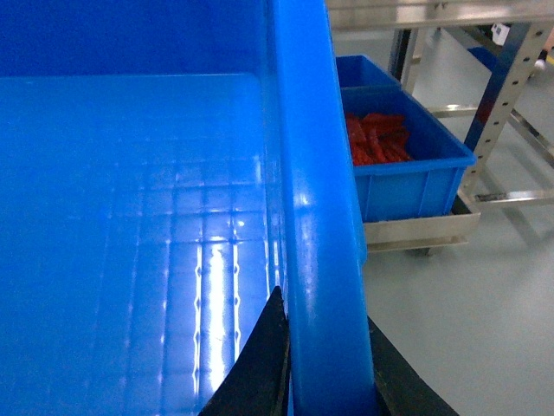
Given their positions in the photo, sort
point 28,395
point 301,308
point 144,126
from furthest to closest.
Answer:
point 144,126 → point 28,395 → point 301,308

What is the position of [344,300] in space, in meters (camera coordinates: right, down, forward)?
(0.013, 0.018, 0.072)

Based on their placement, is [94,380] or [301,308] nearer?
[301,308]

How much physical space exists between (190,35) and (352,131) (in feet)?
2.98

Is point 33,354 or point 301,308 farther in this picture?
point 33,354

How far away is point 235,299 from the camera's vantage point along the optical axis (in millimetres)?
223

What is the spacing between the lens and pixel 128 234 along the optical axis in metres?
0.24

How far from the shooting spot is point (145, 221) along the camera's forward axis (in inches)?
9.66

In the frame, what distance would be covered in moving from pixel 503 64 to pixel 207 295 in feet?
2.85

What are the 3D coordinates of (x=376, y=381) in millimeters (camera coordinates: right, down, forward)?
(18, 32, 65)

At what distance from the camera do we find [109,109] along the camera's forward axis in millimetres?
277

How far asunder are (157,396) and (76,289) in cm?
8.7

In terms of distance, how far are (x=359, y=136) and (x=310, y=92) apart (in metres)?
1.06

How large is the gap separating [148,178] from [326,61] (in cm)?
19.7

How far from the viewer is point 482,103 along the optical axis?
2.835 feet

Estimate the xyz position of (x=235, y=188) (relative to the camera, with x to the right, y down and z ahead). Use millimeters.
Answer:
(-34, -19, 256)

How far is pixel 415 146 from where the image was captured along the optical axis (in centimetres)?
107.7

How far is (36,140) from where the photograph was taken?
26.4 centimetres

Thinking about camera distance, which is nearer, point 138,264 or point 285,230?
point 285,230

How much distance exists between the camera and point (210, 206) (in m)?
0.25

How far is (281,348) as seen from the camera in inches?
2.73

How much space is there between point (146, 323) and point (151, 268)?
0.118ft

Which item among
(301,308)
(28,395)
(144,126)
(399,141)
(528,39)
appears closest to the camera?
(301,308)
